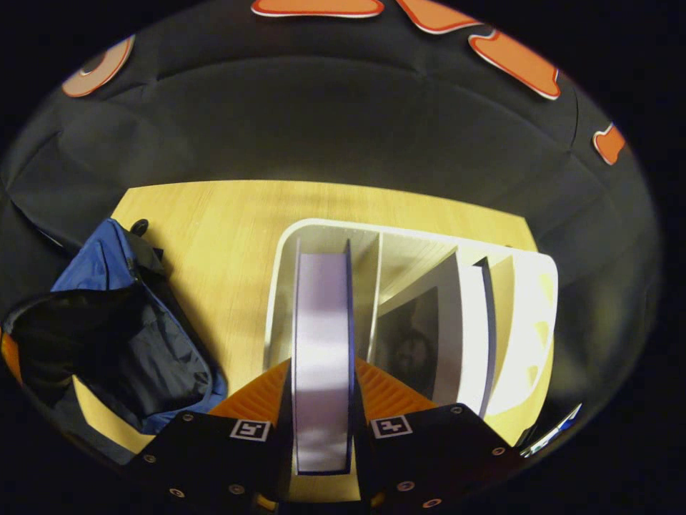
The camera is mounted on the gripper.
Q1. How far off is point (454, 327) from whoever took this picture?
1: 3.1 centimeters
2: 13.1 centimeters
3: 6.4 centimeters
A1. 2

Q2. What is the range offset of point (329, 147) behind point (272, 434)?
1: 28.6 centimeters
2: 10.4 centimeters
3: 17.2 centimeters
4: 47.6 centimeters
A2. 1

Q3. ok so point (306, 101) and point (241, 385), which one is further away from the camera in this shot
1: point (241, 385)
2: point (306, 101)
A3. 1

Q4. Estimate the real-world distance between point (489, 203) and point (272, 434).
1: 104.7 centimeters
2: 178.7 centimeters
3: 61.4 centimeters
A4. 3

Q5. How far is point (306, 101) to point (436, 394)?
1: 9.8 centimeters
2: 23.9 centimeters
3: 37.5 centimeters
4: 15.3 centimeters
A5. 3

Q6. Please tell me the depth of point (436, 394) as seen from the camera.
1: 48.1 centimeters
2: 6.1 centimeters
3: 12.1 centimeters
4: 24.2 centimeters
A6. 3

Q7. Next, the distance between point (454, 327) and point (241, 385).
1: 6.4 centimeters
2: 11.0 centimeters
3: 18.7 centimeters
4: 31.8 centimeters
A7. 4

